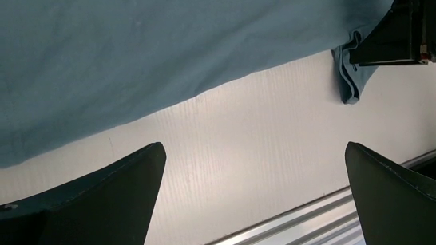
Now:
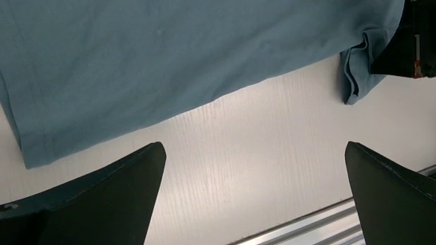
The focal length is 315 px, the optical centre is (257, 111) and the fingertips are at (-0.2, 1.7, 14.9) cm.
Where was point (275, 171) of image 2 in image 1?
[260, 168]
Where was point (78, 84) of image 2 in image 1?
[49, 79]
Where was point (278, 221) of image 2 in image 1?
[262, 217]
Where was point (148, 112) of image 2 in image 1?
[126, 108]
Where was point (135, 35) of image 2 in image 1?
[112, 26]
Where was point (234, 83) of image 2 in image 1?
[217, 78]
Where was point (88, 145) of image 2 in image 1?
[61, 144]
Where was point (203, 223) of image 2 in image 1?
[185, 221]
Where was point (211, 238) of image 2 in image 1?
[193, 237]
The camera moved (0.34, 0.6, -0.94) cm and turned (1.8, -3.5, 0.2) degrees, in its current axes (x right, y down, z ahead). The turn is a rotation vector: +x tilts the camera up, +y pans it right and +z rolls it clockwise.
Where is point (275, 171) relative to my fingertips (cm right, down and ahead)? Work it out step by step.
In image 1: (260, 168)
Lens distortion: small
Without the rotation = (260, 168) rotated by (-1.8, 3.5, -0.2) degrees = (280, 178)
Parallax in y = 178 - 171 = 7 px, too small to triangulate
Depth by eye ≈ 38.1 cm
Right of the camera = (x - centre x) · depth / focal length = (275 - 257) · 38.1 / 315 = 2.2 cm
Down from the camera = (y - centre y) · depth / focal length = (171 - 111) · 38.1 / 315 = 7.3 cm
From the fingertips = (right, down, depth) - fingertips = (2.2, 7.3, 38.1) - (-0.2, 1.7, 14.9) = (2.4, 5.6, 23.2) cm
If I closed now, would that point be between the fingertips? no
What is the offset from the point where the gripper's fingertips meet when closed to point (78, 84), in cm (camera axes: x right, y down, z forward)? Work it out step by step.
In image 1: (49, 79)
Lens distortion: small
Without the rotation = (49, 79) rotated by (-1.8, 3.5, -0.2) degrees = (76, 91)
Parallax in y = 91 - 84 = 7 px, too small to triangulate
Depth by eye ≈ 27.6 cm
Right of the camera ≈ -15.9 cm
Down from the camera ≈ -2.4 cm
From the fingertips = (right, down, depth) - fingertips = (-15.9, -2.4, 27.6) - (-0.2, 1.7, 14.9) = (-15.7, -4.1, 12.7) cm
If I closed now, would that point be between the fingertips? no
